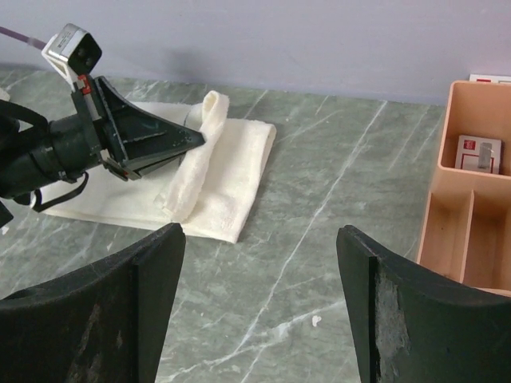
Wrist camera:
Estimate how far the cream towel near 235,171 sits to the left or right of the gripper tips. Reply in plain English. Lining my fingers up with the cream towel near 235,171 takes a sideways move of 38mm to the left.
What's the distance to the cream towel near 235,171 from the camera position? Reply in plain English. The camera sees the cream towel near 235,171 at a depth of 401mm.
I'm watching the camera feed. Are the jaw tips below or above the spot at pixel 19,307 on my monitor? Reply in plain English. In the frame, the jaw tips are above the spot at pixel 19,307.
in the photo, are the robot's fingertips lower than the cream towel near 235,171 Yes.
